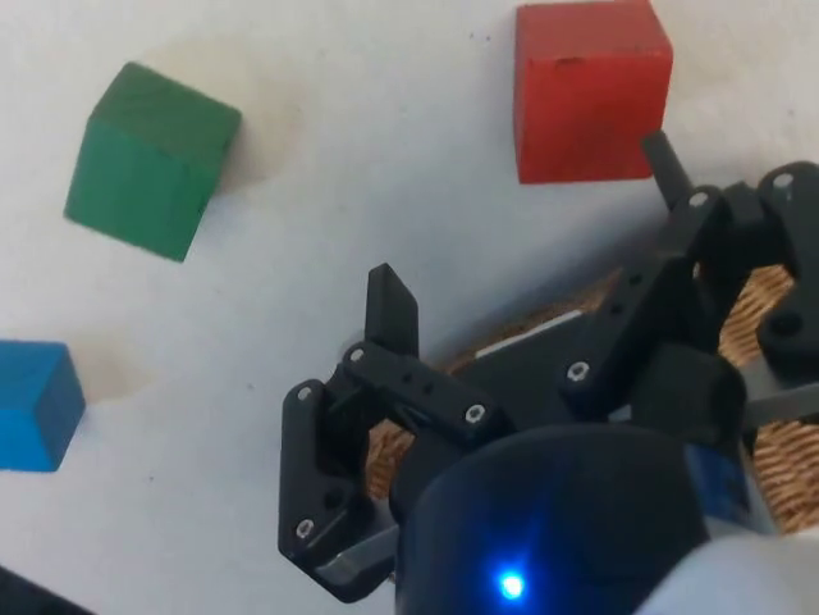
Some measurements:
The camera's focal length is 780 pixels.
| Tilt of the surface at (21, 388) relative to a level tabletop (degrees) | 88° |
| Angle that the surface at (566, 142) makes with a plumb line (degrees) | 83° |
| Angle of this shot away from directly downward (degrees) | 40° |
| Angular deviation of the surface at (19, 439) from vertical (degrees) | 90° |
